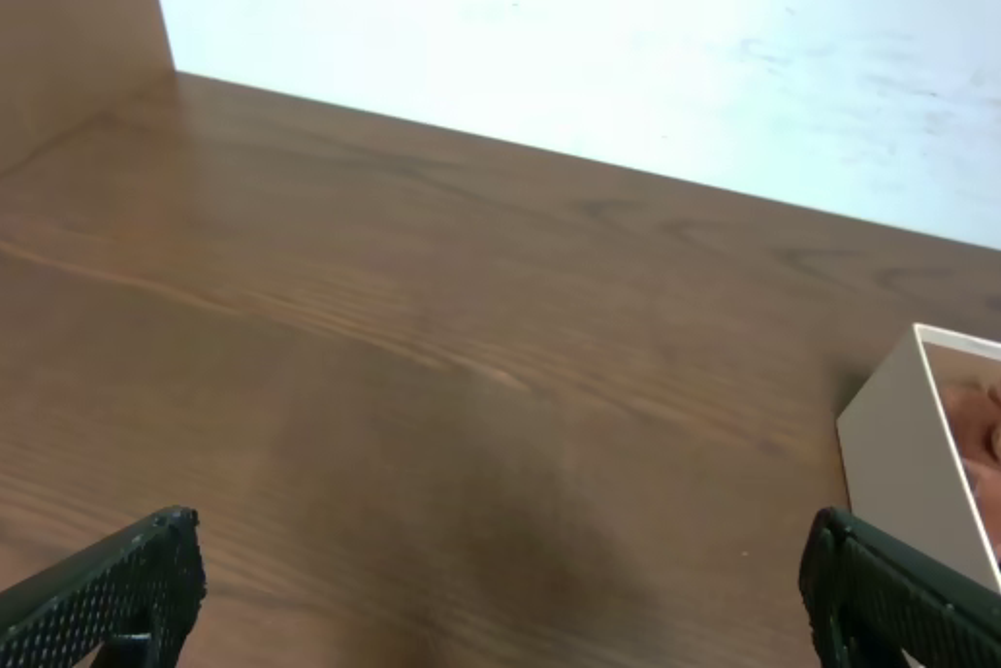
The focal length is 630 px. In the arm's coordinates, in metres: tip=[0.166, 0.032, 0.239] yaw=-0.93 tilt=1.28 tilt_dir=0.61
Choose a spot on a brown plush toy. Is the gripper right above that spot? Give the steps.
Brown plush toy: at (1000, 418)
Spot straight below the gripper: below the picture
Gap right in the picture ≈ 0.303 m
Gap up in the picture ≈ 0.174 m
Picture right, in the arm's axes = (cos(yaw), sin(yaw)) = (cos(-0.93), sin(-0.93)) = (0.598, -0.802)
Picture up, in the arm's axes = (-sin(yaw), cos(yaw)) = (0.802, 0.598)
Move = gap right * picture right + gap up * picture up = 0.303 * (0.598, -0.802) + 0.174 * (0.802, 0.598) = (0.321, -0.139) m
Goal = tip + move = (0.166, 0.032) + (0.321, -0.139) = (0.487, -0.107) m
Length of the move = sqrt(0.321^2 + (-0.139)^2) = 0.350 m
Lined up (within 0.02 m)? 0.350 >= 0.02, so no
